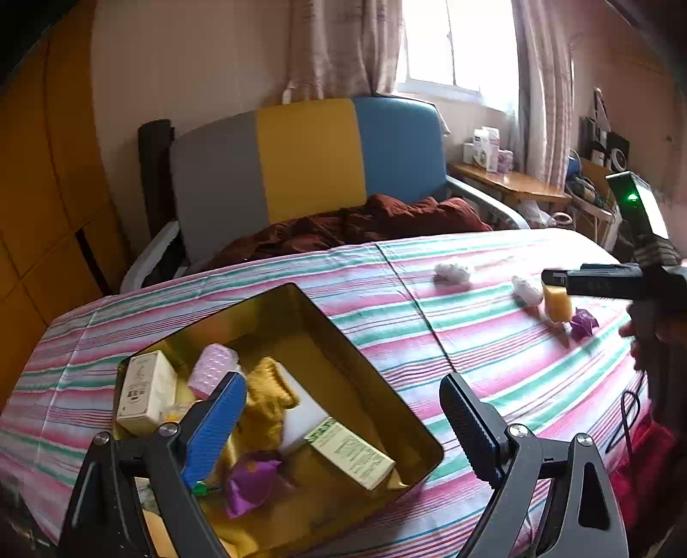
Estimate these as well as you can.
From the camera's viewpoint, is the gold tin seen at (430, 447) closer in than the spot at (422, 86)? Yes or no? Yes.
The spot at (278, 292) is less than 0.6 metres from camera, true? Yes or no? Yes.
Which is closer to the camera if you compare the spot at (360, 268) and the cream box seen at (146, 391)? The cream box seen at (146, 391).
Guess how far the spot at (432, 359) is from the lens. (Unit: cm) 29.6 centimetres.
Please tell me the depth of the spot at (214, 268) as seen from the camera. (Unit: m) 0.697 metres.
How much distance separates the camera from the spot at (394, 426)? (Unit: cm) 22.9 centimetres.
